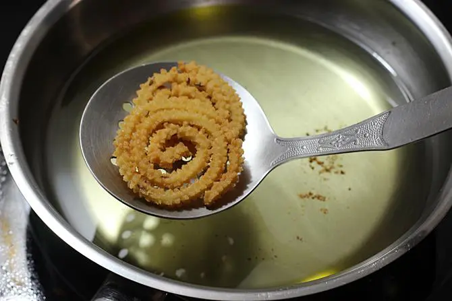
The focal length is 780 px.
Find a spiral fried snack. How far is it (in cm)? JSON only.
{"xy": [182, 137], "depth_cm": 37.8}
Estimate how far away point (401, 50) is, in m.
0.451
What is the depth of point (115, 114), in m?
0.397
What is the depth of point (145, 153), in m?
0.370
